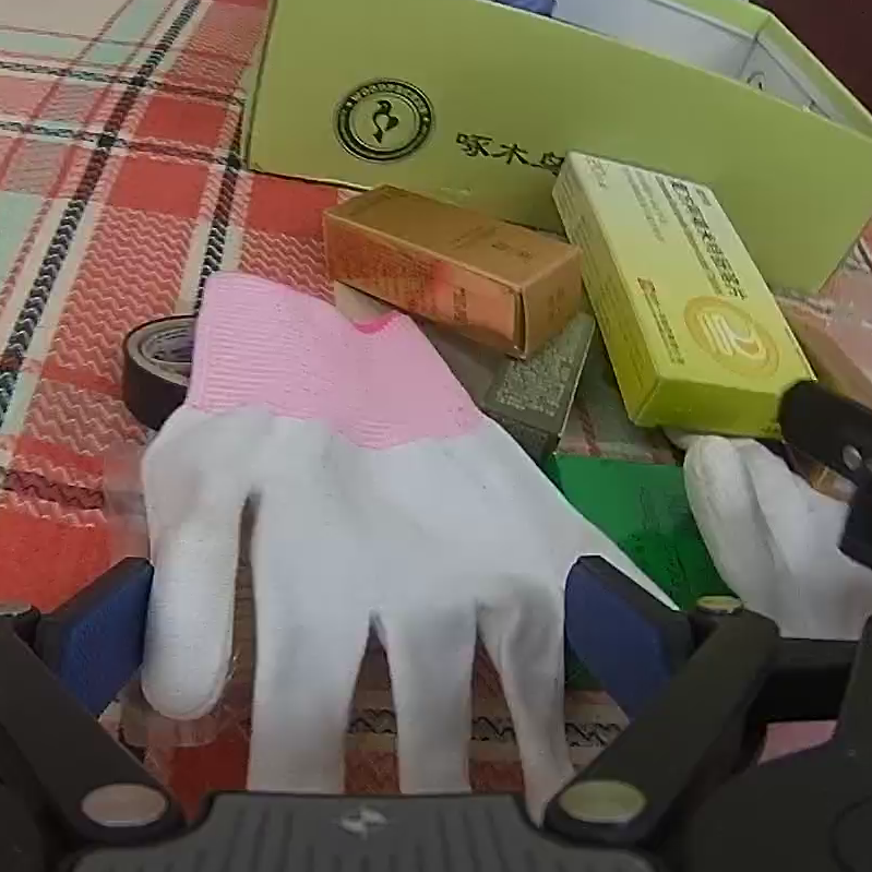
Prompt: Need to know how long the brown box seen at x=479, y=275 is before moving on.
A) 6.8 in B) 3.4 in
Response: B

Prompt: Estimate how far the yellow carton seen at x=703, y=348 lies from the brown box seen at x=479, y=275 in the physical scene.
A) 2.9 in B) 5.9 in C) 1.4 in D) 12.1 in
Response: A

